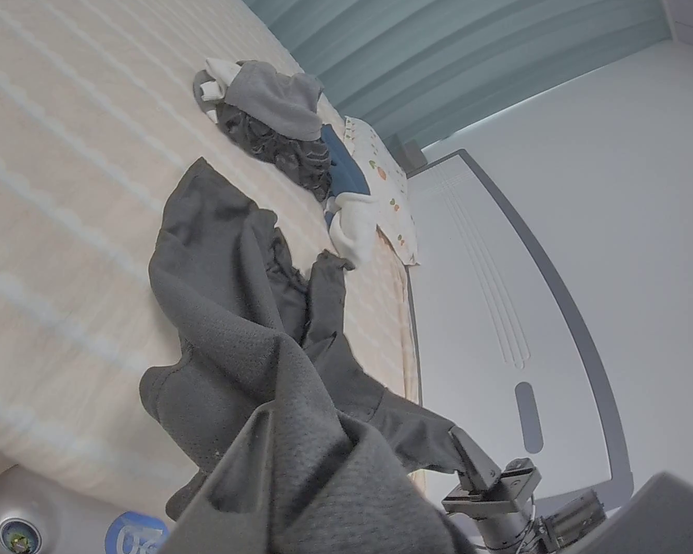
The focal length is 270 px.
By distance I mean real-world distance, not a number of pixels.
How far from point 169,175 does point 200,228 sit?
0.08 m

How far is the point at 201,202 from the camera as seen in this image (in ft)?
0.88

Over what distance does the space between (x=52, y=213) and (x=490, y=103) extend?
6.428ft

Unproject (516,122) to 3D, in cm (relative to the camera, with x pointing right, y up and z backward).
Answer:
(94.6, 79.5, -123.7)

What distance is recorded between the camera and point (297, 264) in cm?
43.3

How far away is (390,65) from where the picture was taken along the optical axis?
1.28 meters

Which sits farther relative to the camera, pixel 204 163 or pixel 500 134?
pixel 500 134

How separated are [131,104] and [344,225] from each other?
426mm

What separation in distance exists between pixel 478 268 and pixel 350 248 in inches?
18.80

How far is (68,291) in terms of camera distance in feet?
0.44

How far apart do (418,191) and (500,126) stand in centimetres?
64.7

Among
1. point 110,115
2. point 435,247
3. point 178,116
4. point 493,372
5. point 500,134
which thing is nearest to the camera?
point 110,115

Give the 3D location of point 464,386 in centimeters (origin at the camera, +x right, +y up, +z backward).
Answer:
(29.1, -26.0, -62.1)

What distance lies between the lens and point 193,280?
0.733 ft

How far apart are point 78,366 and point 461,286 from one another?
869mm

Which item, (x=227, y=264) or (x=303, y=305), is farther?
(x=303, y=305)

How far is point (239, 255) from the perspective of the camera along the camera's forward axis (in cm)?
28.4

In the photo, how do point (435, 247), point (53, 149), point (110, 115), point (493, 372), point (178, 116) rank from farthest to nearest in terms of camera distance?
point (435, 247), point (493, 372), point (178, 116), point (110, 115), point (53, 149)

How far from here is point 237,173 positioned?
371mm

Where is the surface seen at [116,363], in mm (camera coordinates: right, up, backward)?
(-174, -71, -155)

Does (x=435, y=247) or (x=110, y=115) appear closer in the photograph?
(x=110, y=115)

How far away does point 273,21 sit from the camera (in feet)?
3.53

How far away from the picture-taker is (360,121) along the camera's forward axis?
3.899ft
